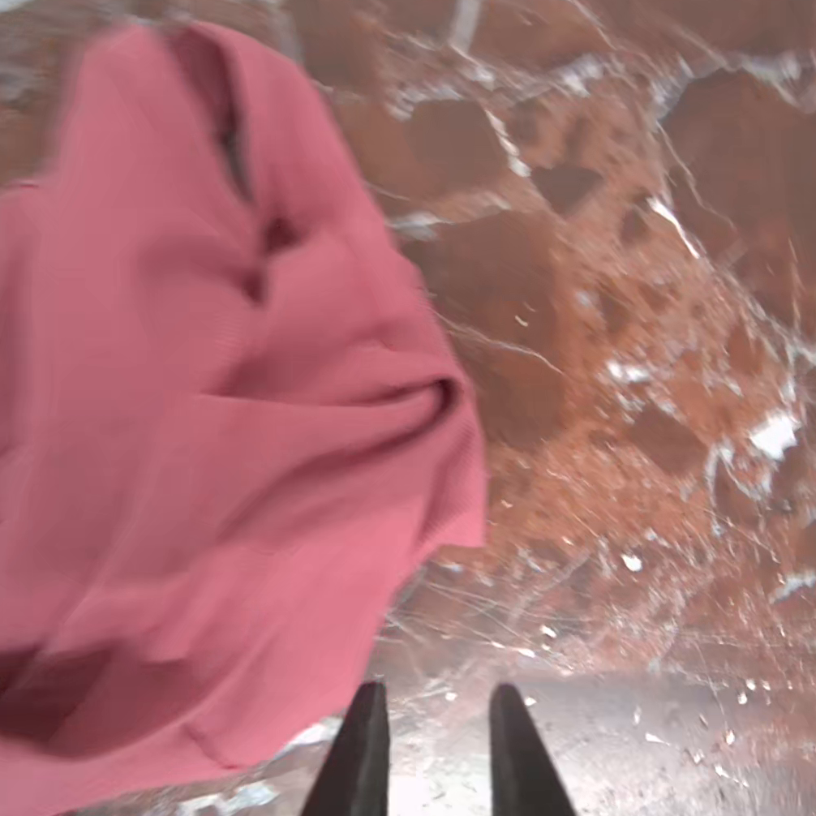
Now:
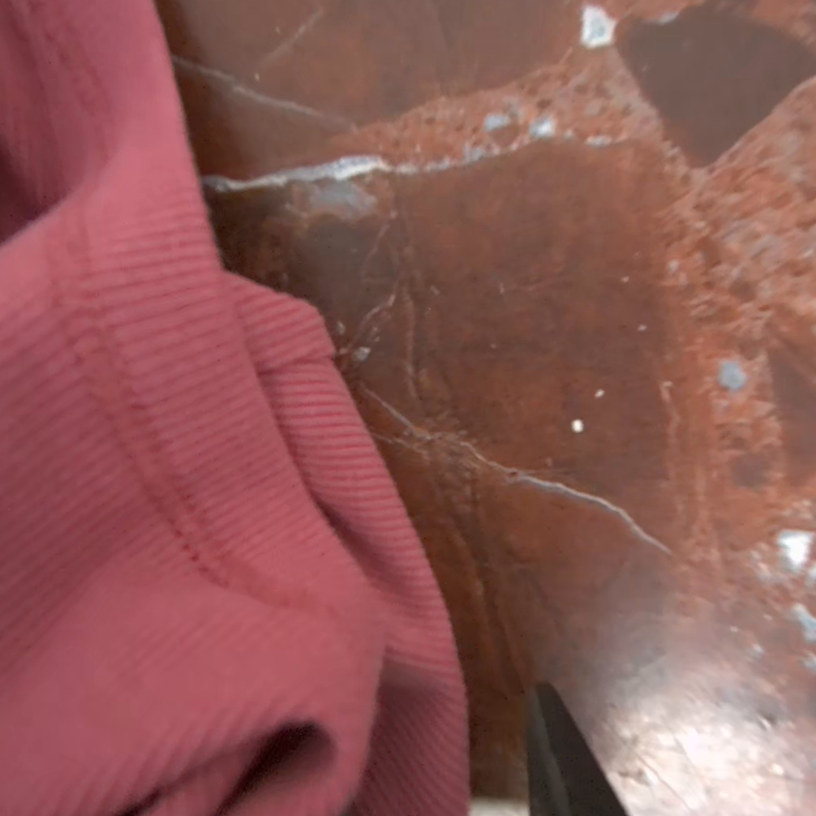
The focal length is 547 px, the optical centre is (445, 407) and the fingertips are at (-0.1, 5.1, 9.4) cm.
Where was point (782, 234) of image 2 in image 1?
[598, 245]
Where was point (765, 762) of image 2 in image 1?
[612, 464]
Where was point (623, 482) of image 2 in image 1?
[542, 345]
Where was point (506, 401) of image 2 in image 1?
[491, 313]
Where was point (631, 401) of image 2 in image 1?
[543, 311]
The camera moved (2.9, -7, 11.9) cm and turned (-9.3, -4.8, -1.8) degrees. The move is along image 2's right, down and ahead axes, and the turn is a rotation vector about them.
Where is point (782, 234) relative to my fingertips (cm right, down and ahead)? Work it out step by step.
In image 1: (598, 245)
Lens distortion: small
Corrected for the turn = (598, 245) rotated by (9.3, 4.8, 1.8) degrees = (668, 142)
Disparity in x = 668 - 782 = -114 px
Pixels from centre = 668 - 445 = 223 px
Depth = (focal length * move right - pixels from centre * move ahead) / disparity = (547 * 2.9 - 223 * 11.9) / (-114) = (1586.3 - 2653.7) / (-114) = -1067.4 / (-114) = 9.4 cm
Right of the camera: about 5.8 cm
Down from the camera: about -2.7 cm
From the fingertips = (right, down, depth) - fingertips = (5.8, -2.7, 9.4) - (-0.1, 5.1, 9.4) = (5.9, -7.8, 0.0) cm
Would closing now pinch that exact spot? no
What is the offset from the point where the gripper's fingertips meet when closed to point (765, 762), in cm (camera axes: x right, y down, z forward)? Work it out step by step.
In image 1: (612, 464)
Lens distortion: small
Corrected for the turn = (612, 464) rotated by (9.3, 4.8, 1.8) degrees = (662, 381)
Disparity in y = 381 - 762 = -381 px
Pixels from centre = 381 - 407 = -26 px
Depth = (focal length * move down - pixels from centre * move ahead) / disparity = (547 * (-7) - (-26) * 11.9) / (-381) = (-3829 - (-309.4)) / (-381) = -3519.6 / (-381) = 9.2 cm
Right of the camera: about 5.4 cm
Down from the camera: about 5.6 cm
From the fingertips = (right, down, depth) - fingertips = (5.4, 5.6, 9.2) - (-0.1, 5.1, 9.4) = (5.5, 0.5, -0.2) cm
Would closing now pinch that exact spot? no
